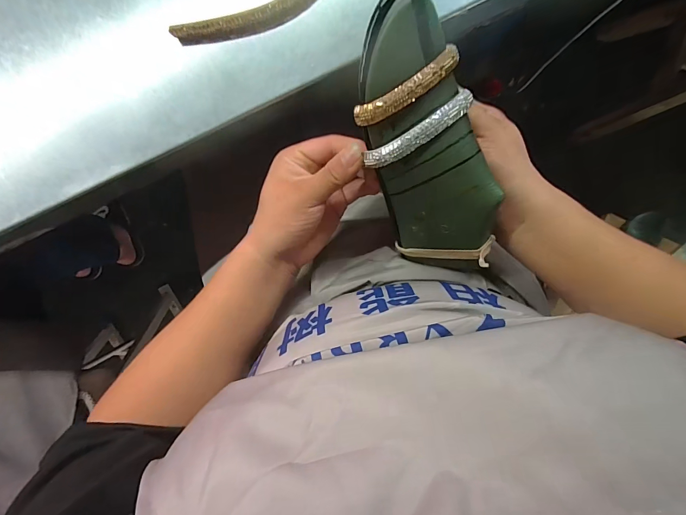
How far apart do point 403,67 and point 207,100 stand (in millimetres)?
167

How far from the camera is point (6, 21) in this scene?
0.949 feet

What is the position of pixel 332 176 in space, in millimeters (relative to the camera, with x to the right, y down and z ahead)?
(-8, -64, 275)

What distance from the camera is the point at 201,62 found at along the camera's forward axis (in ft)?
0.950

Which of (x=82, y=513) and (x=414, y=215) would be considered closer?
(x=82, y=513)

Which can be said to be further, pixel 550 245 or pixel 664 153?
pixel 664 153

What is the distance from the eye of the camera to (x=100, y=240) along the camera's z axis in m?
1.116

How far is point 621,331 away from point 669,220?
4.769 feet

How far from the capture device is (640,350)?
0.571 feet

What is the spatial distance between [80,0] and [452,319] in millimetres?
389

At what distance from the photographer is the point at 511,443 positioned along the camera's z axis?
0.139 m

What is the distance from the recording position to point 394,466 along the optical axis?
0.143 metres

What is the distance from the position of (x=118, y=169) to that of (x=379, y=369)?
0.281m

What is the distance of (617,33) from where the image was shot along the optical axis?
95.9 cm

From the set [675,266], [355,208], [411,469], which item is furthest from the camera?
[355,208]

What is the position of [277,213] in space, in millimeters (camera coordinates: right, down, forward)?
(-54, -36, 284)

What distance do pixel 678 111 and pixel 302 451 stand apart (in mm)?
1512

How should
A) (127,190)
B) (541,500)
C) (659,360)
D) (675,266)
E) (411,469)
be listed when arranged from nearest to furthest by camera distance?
1. (541,500)
2. (411,469)
3. (659,360)
4. (675,266)
5. (127,190)

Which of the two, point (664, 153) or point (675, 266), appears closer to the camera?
point (675, 266)

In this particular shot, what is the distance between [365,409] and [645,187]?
5.165 feet

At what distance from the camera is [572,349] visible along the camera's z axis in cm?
17.3

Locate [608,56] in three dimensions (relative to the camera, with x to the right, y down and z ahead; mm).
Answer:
(738, -558, 963)

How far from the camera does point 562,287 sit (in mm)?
309
